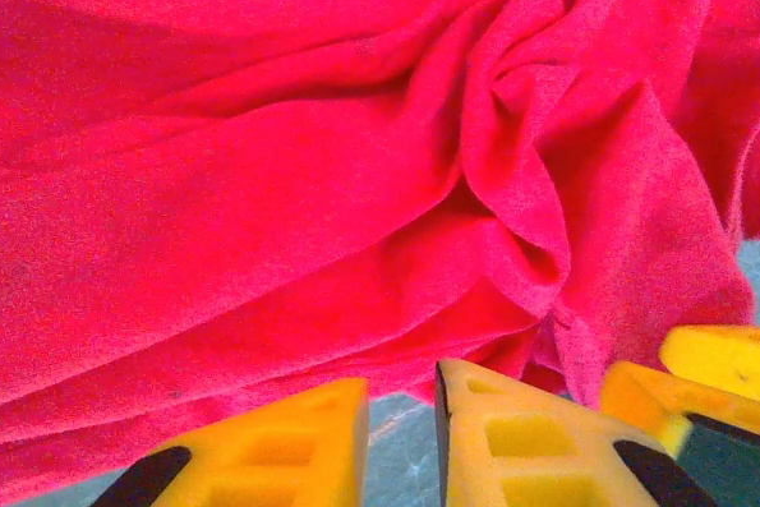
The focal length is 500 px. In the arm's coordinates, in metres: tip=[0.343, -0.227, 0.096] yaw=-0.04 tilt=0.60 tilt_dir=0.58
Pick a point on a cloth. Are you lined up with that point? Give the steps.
Cloth: at (317, 139)
Where the gripper would land if it went straight down: (304, 301)
Error right in the image ≈ 0.005 m
Error up in the image ≈ 0.046 m
Image right, in the arm's axes = (cos(yaw), sin(yaw)) = (cos(-0.04), sin(-0.04)) = (0.999, -0.040)
Image up, in the arm's axes = (-sin(yaw), cos(yaw)) = (0.040, 0.999)
Move = error right × image right + error up × image up = 0.005 × (0.999, -0.040) + 0.046 × (0.040, 0.999) = (0.007, 0.046) m
New position = tip + move = (0.343, -0.227) + (0.007, 0.046) = (0.350, -0.181) m
Length of the move = √(0.007² + 0.046²) = 0.047 m
Lined up (within 0.02 m)? 0.047 ≥ 0.02, so no
